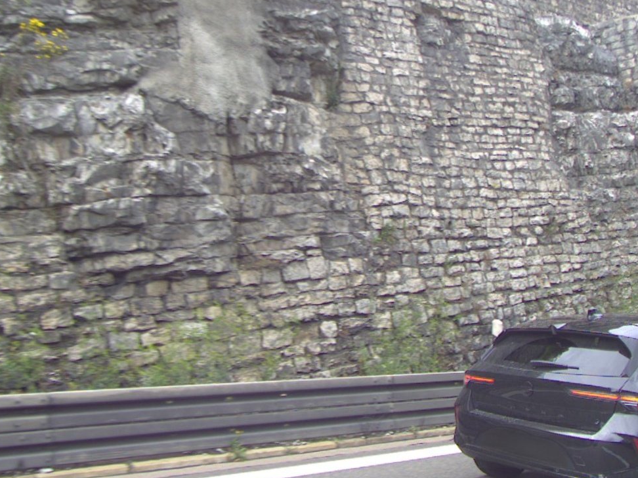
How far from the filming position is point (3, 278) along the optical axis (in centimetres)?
623

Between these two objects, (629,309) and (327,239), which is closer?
(327,239)

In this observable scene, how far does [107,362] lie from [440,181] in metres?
6.48

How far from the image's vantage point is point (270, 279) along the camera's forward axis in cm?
832

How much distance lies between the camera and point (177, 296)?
7.46 metres

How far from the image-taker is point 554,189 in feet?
42.1

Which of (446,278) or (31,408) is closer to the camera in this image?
(31,408)

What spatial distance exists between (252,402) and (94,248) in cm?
237

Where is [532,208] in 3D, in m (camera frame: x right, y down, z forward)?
(3.85, -0.51, 12.27)

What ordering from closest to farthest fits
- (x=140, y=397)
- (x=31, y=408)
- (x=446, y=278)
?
(x=31, y=408)
(x=140, y=397)
(x=446, y=278)

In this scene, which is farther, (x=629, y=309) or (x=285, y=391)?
(x=629, y=309)

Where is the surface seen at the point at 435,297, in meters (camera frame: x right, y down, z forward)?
(1.76, 0.87, 10.03)

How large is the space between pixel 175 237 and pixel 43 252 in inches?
60.2

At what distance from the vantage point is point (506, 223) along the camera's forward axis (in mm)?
11706

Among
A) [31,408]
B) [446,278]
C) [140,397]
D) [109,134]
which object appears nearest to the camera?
[31,408]

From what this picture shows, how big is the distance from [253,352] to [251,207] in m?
1.86

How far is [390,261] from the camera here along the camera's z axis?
381 inches

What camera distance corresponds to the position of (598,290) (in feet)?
41.4

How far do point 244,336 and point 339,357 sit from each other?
4.82ft

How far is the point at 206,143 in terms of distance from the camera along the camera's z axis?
8.00m

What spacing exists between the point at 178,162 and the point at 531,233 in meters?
7.09

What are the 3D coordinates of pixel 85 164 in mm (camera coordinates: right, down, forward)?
(-2575, -788, 6994)

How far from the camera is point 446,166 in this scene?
1113cm
